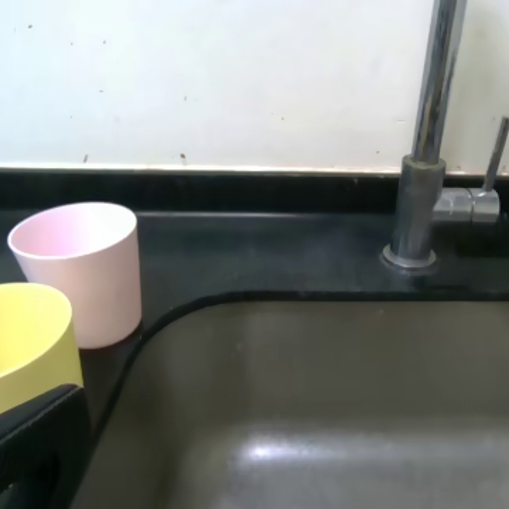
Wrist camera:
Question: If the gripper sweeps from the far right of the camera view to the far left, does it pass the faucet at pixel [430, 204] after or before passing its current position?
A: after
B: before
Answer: B

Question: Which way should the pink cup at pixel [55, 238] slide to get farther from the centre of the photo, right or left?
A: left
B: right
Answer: A

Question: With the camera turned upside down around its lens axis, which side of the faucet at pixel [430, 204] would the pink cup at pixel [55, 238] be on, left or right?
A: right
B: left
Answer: A

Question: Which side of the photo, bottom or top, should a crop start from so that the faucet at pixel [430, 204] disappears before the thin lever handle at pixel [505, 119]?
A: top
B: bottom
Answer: B

